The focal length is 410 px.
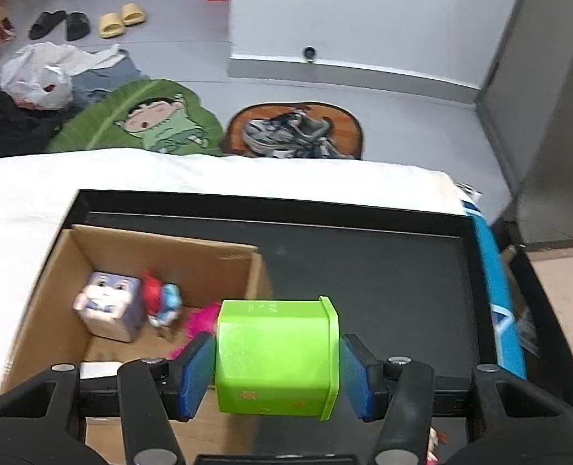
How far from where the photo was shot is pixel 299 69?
1345 millimetres

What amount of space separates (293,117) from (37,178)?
2.423 feet

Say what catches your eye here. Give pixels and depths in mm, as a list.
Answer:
- box (56, 320): 273 mm
- green hexagonal cup (277, 356): 128 mm
- pale cube toy (108, 304): 300 mm

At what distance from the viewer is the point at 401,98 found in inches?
54.54

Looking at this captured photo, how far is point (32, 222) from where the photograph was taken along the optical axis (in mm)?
404

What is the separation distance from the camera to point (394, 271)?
0.39 m

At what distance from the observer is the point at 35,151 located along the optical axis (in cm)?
105.3

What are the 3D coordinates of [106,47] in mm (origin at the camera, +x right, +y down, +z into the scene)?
(-747, -783, 1472)

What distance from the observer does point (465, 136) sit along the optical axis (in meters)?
1.31

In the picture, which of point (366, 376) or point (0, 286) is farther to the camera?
point (0, 286)

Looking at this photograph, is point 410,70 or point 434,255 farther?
point 410,70

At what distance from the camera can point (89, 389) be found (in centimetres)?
8.3

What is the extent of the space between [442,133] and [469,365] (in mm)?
1129

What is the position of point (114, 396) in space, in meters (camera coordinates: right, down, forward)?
(-0.040, 0.038, 0.085)

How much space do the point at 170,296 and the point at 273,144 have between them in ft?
2.61

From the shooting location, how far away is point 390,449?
59mm

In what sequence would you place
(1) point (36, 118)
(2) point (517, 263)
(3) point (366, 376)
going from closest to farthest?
(3) point (366, 376)
(2) point (517, 263)
(1) point (36, 118)
